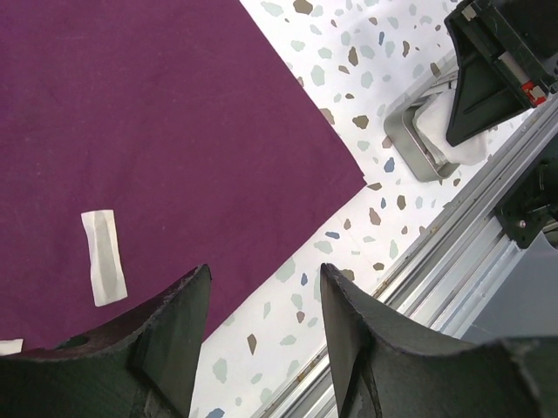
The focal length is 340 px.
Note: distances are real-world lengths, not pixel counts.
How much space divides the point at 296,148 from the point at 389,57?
6.29 inches

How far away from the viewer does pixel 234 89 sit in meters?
0.30

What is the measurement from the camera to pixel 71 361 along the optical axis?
0.05 meters

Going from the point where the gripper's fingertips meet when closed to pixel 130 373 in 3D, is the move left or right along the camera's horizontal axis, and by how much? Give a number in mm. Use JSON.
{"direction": "left", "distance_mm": 23}

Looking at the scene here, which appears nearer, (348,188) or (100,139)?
(100,139)

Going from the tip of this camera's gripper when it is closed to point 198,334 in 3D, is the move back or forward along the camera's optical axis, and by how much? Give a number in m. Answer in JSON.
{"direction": "back", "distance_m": 0.026}

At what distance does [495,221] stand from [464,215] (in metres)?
0.05

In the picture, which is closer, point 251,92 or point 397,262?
point 251,92

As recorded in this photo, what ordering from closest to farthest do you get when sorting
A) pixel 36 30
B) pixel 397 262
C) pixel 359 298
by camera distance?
1. pixel 359 298
2. pixel 36 30
3. pixel 397 262

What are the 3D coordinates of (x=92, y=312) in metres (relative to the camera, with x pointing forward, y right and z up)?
(0.254, -0.144, -0.076)

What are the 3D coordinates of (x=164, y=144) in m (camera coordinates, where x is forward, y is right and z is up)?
(0.279, -0.099, 0.056)

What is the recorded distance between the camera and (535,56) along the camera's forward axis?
0.25m

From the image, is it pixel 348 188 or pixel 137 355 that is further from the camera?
pixel 348 188

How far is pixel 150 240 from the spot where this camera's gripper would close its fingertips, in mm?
158

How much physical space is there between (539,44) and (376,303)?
0.27m

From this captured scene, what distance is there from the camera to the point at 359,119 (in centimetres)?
35.5

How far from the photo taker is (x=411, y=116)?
14.13 inches

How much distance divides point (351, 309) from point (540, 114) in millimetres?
532

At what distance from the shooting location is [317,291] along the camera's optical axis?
0.33 m

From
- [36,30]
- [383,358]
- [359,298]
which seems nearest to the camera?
[383,358]

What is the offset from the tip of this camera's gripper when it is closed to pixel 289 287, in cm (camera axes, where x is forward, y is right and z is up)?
(17.0, 1.2, -4.7)

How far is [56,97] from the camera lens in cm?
25.2

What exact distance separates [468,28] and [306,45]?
143 mm

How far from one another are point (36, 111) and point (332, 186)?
0.821ft

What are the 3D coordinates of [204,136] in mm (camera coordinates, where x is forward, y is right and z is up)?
(291, -69, 65)

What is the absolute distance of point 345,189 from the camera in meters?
0.34

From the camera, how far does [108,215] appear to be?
0.26 m
